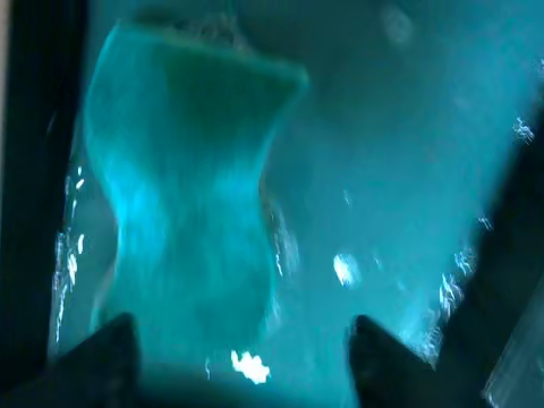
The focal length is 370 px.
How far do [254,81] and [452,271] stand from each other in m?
0.12

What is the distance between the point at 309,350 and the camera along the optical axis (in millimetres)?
176

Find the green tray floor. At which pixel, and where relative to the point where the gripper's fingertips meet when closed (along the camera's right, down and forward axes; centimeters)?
(389, 170), offset (5.6, -4.7, 5.9)

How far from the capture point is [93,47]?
5.12 inches

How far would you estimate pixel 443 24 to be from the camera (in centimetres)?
13.9

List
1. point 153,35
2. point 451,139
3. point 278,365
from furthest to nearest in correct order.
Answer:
point 278,365 → point 451,139 → point 153,35

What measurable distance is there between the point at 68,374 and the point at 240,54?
0.10m

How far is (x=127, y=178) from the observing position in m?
0.12

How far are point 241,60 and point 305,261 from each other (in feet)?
0.29

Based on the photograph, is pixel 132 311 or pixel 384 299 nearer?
pixel 132 311

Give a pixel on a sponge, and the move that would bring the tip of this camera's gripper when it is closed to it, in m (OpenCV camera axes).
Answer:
[189,204], offset (-0.020, -0.034, 0.031)

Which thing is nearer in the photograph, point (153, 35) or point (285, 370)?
point (153, 35)

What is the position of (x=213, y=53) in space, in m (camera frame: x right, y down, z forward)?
(-0.018, -0.047, 0.113)

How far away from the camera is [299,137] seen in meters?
0.15

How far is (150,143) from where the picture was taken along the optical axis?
0.12 m

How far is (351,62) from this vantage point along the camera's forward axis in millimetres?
140

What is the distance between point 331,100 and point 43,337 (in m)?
0.16

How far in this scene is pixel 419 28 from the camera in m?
0.14

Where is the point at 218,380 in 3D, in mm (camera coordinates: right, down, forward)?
(-27, 86, 177)
